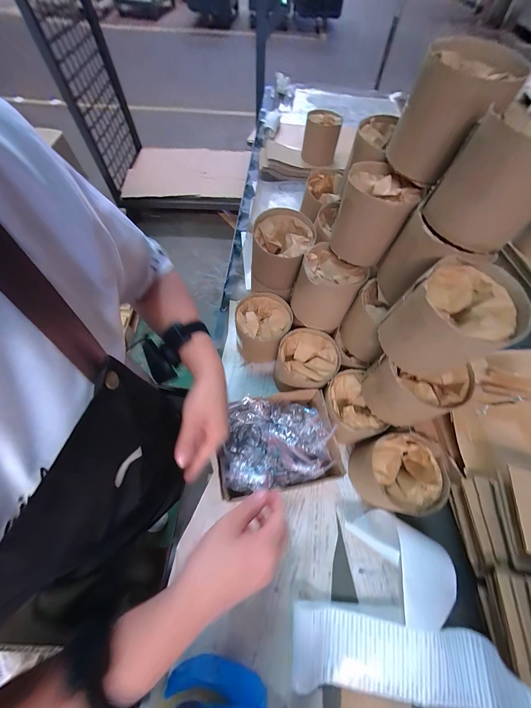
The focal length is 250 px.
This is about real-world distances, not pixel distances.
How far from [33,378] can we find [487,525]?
0.613m

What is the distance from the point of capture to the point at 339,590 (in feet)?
1.347

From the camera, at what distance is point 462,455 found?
0.464m

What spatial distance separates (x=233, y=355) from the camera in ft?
1.932

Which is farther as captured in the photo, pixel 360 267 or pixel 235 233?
pixel 235 233

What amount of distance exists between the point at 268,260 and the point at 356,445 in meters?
0.401

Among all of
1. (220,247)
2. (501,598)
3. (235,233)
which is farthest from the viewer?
(220,247)

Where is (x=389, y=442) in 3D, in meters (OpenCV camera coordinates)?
(0.207, 0.148, 0.423)

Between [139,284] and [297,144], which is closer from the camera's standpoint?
[139,284]

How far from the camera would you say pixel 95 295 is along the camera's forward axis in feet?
0.674

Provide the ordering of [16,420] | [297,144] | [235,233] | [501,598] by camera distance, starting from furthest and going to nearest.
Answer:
[297,144], [235,233], [501,598], [16,420]

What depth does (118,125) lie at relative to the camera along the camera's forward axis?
1.793 meters

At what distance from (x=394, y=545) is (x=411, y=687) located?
17.3 cm

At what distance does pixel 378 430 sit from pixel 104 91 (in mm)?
2565

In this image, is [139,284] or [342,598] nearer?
[139,284]

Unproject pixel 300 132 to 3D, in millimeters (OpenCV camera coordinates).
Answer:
(154, -968, 1106)

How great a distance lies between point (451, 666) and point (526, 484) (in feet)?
0.933

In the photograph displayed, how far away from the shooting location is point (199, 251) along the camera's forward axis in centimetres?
180.2

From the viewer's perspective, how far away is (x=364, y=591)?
405 mm

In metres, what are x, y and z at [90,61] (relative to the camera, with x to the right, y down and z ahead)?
(-1.126, -1.873, 1.624)

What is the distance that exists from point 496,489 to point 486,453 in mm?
67

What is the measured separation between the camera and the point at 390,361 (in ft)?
1.195

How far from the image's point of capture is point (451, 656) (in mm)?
363
